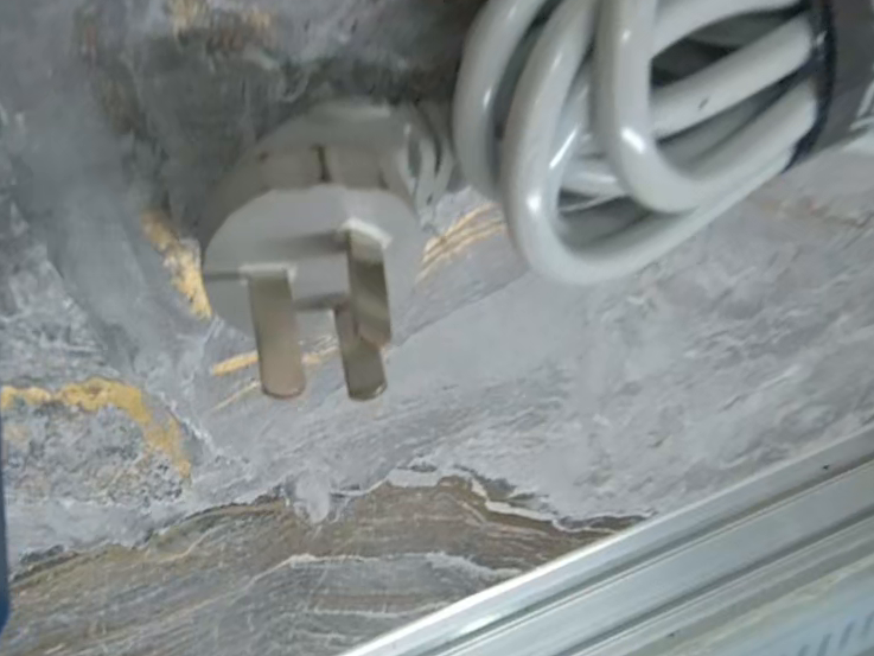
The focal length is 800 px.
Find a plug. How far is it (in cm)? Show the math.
Location: (314, 237)
Edges: (213, 226), (417, 268)
Span in the image = sqrt((417 - 213)**2 + (268 - 226)**2) = 208 px
Physical span ~ 3.2 cm
Depth = focal length * physical span / span in the image = 800 * 3.2 / 208 = 12.3 cm
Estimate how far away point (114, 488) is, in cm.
16.4
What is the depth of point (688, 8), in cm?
11.5
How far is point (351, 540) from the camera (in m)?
0.197
